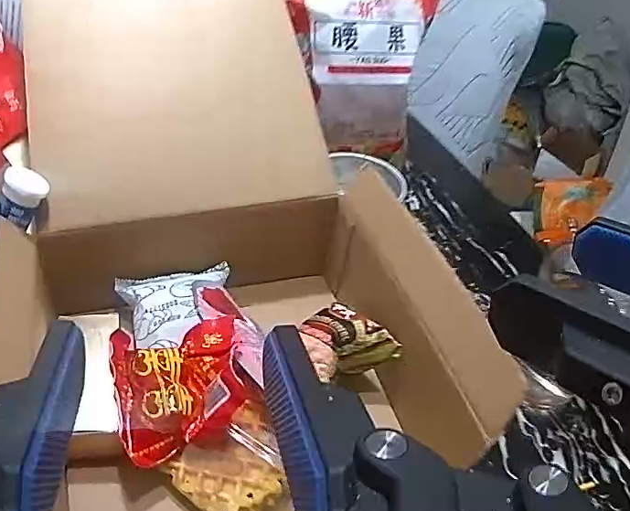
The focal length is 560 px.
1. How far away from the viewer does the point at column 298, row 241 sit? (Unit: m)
Close to 0.457 m.
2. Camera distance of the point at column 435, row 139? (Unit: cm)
Estimated at 71.1 cm.
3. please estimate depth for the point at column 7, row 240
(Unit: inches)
Somewhere near 12.6 in.
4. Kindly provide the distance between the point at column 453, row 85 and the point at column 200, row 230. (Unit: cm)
Somewhere around 48.8 cm.
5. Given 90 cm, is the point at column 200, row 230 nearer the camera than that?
Yes.
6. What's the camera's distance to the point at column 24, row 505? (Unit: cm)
I'd estimate 6.6 cm.
